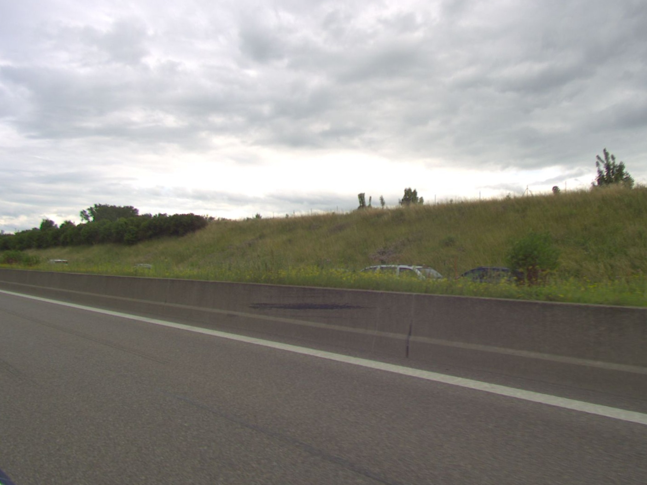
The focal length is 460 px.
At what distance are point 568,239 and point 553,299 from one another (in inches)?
1343

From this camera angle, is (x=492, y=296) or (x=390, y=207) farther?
(x=390, y=207)

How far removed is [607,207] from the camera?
3684 centimetres

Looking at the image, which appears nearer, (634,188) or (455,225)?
(634,188)

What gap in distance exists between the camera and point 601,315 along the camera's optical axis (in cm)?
485

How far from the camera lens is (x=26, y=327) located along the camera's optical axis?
1048 cm

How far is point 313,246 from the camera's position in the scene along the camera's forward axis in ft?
187

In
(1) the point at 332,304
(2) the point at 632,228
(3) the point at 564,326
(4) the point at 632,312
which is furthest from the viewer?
(2) the point at 632,228

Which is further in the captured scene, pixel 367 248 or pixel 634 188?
pixel 367 248

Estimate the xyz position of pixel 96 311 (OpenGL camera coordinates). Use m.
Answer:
(-6.32, -1.89, -13.39)

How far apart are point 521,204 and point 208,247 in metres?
50.8

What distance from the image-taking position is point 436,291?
6848 mm

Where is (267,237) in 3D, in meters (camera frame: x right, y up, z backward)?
(-8.12, 0.76, -68.48)

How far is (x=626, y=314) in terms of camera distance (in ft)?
15.3

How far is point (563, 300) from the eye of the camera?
552cm

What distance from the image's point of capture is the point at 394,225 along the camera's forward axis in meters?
52.7

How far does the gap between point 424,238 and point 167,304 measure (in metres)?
37.4

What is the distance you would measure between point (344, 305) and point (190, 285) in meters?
5.01

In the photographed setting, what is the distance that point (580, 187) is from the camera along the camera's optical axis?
40729 mm

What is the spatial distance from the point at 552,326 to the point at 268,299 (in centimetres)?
538

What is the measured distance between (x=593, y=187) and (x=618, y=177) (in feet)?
8.22

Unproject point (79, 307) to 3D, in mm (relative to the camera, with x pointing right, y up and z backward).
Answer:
(-7445, -1939, -14692)

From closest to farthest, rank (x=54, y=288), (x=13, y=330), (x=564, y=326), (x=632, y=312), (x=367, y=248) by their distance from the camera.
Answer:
1. (x=632, y=312)
2. (x=564, y=326)
3. (x=13, y=330)
4. (x=54, y=288)
5. (x=367, y=248)
